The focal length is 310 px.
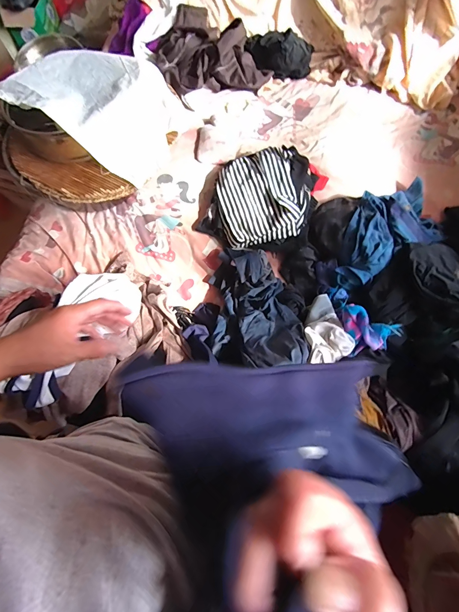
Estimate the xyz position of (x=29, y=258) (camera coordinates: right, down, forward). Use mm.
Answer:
(-641, -153, 1008)

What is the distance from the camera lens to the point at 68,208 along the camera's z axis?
1067mm

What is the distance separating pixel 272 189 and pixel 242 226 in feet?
0.46

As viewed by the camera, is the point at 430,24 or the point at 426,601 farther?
the point at 430,24

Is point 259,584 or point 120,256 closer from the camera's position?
point 259,584

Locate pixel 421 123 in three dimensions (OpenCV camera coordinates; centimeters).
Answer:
(67.7, -64.2, 110.5)

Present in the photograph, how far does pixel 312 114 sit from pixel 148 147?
2.179ft

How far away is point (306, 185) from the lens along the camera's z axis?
93.2 centimetres

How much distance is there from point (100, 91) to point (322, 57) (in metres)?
0.87

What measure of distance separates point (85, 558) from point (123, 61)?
3.590ft

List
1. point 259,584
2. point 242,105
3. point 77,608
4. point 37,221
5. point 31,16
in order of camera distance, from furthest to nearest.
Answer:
1. point 31,16
2. point 242,105
3. point 37,221
4. point 77,608
5. point 259,584

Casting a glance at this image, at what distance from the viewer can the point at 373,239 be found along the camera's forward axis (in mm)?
840

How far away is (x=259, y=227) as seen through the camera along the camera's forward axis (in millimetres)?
923

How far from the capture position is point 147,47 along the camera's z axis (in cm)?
126.1

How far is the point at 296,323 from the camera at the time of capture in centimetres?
76.8

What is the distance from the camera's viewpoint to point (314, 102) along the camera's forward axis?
1173 mm

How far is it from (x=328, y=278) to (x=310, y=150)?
51.4 centimetres

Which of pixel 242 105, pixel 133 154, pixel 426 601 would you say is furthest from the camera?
pixel 242 105

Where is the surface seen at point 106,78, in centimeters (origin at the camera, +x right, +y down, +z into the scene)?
(-33.9, -63.0, 86.8)

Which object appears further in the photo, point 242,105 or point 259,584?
point 242,105

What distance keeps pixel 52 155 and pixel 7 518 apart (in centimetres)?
93.1

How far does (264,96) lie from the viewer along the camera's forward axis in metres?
1.20

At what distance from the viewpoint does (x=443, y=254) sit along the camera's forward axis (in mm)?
820
